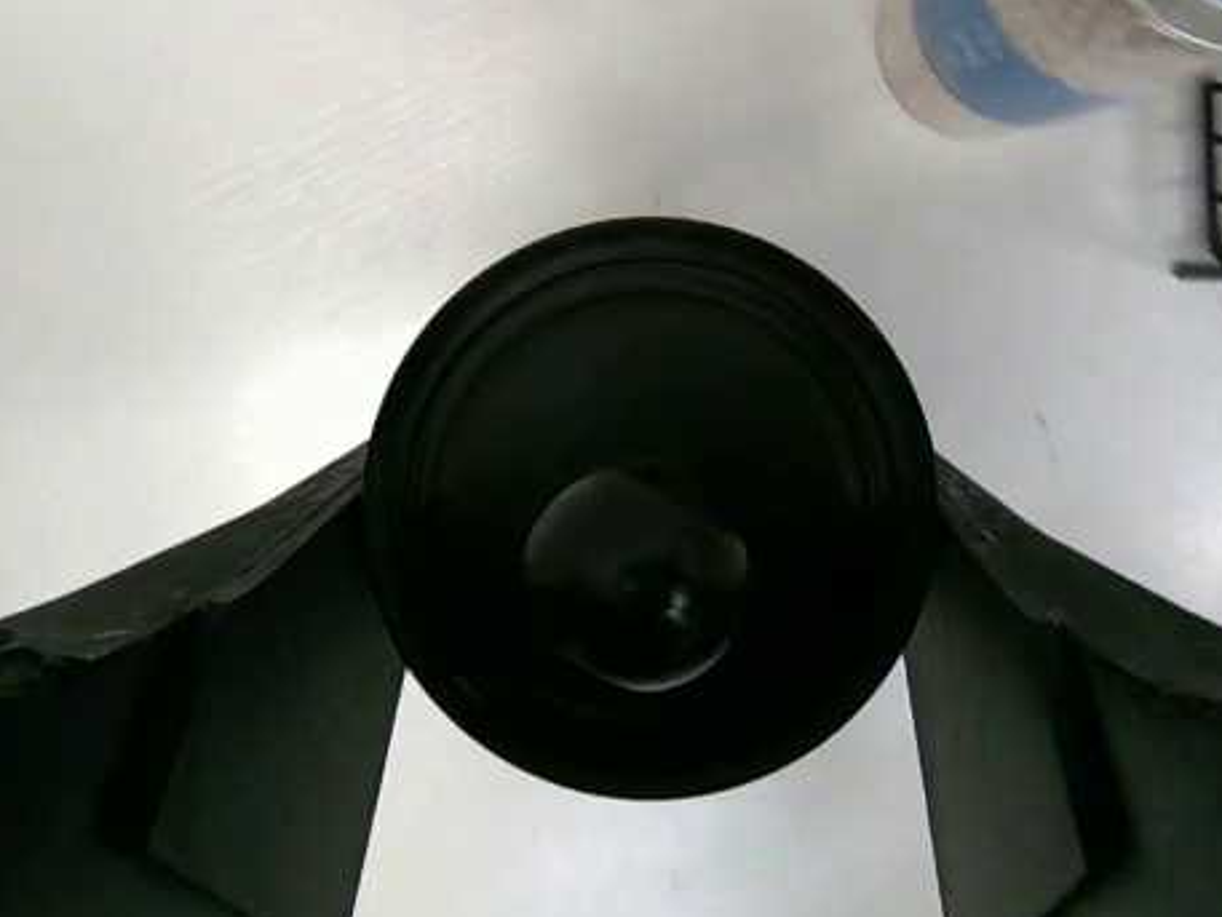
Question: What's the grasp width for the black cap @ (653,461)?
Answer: Roughly 6.0 cm

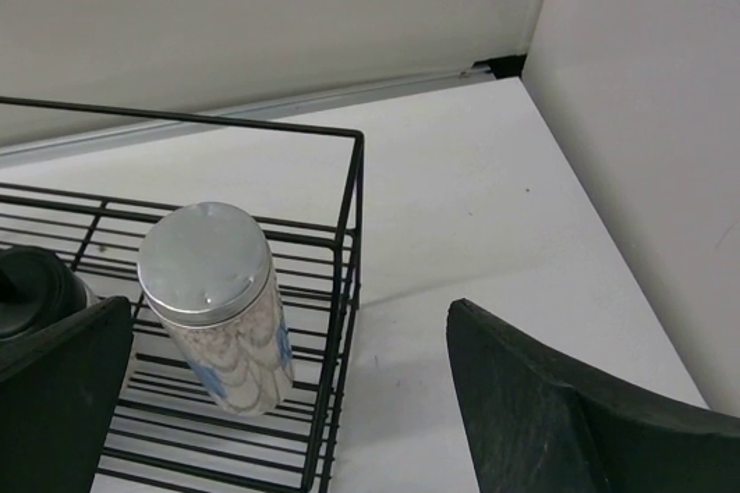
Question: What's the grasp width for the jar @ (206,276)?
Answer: Roughly 5.2 cm

